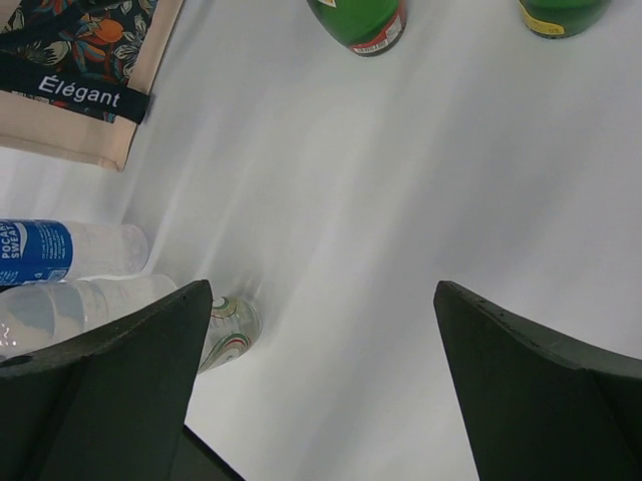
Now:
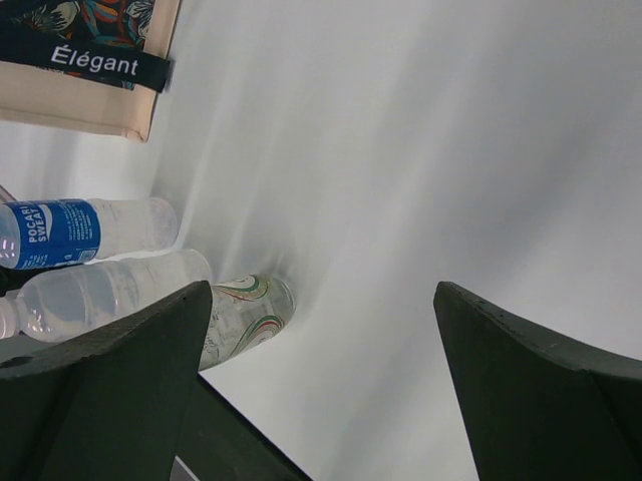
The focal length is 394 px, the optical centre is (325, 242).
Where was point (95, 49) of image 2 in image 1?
[81, 81]
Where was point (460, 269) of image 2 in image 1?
[413, 288]
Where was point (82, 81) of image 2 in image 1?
[66, 112]
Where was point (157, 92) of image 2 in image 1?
[137, 124]
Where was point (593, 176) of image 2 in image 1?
[520, 207]
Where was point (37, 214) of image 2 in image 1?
[12, 232]
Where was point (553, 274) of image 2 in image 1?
[491, 290]
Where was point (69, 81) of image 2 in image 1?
[53, 111]
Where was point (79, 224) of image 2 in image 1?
[53, 244]
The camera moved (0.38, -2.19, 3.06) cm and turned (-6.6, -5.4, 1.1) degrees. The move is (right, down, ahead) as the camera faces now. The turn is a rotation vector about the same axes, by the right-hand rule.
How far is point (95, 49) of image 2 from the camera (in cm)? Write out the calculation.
In image 1: (81, 81)
Lens distortion: small
Without the rotation = (81, 81) rotated by (6.6, 5.4, -1.1) degrees = (115, 40)
Parallax in x = 115 - 95 = 20 px
Pixels from centre = 115 - 325 = -210 px
Depth = (focal length * move right - pixels from centre * move ahead) / parallax = (394 * 0.38 - (-210) * 3.06) / 20 = (149.72 - (-642.6)) / 20 = 792.32 / 20 = 39.6 cm
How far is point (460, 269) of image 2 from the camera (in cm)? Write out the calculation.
In image 1: (413, 288)
Lens distortion: small
Without the rotation = (413, 288) rotated by (6.6, 5.4, -1.1) degrees = (453, 241)
Parallax in y = 241 - 269 = -28 px
Pixels from centre = 241 - 242 = -1 px
Depth = (focal length * move down - pixels from centre * move ahead) / parallax = (394 * (-2.19) - (-1) * 3.06) / (-28) = (-862.86 - (-3.06)) / (-28) = -859.8 / (-28) = 30.7 cm
